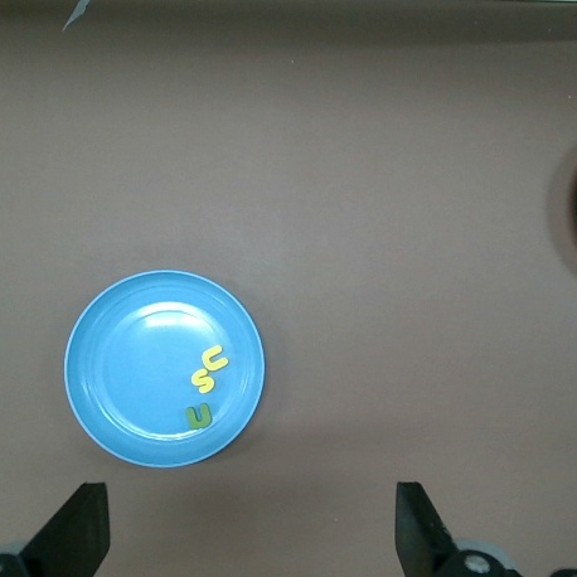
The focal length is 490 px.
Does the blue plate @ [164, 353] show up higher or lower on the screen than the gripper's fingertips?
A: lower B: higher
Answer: B
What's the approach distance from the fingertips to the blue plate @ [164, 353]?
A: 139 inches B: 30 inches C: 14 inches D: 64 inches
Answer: C
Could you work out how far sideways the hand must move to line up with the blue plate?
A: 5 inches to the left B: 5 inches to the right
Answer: A
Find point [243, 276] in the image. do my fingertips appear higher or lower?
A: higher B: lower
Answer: B
